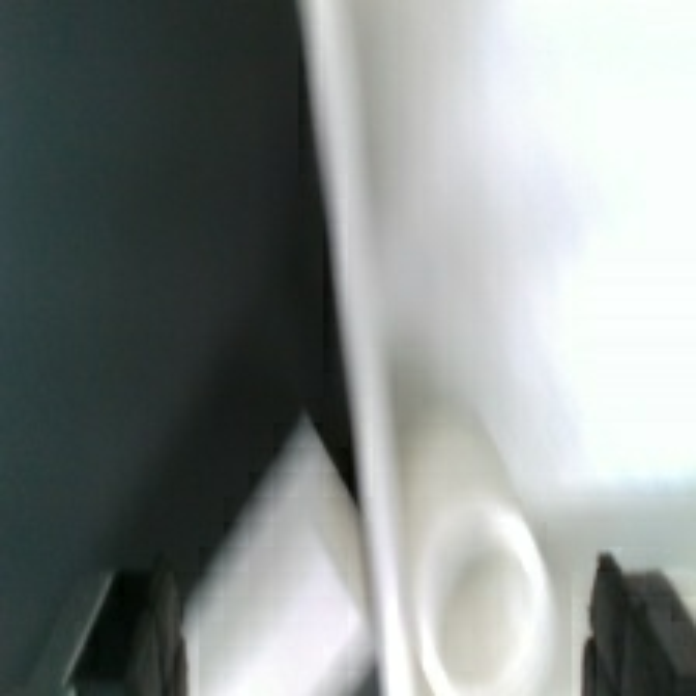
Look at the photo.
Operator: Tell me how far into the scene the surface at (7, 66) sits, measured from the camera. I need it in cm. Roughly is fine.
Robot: 13 centimeters.
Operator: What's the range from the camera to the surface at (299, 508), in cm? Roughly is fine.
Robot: 14 centimeters.
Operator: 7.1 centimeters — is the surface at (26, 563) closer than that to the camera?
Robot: No.
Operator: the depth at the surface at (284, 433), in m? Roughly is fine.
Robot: 0.15 meters.
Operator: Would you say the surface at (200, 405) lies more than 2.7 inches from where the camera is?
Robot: Yes.
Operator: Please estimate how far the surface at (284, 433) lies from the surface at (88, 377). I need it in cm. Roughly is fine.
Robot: 6 centimeters.
